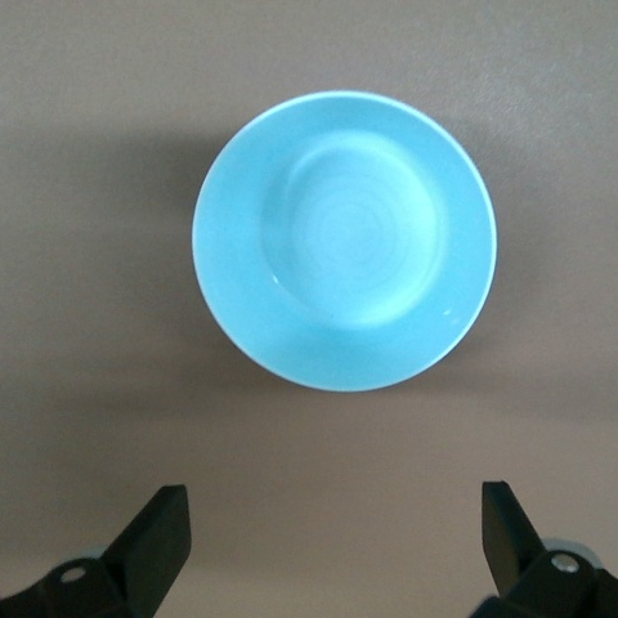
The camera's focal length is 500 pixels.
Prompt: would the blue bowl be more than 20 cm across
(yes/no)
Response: no

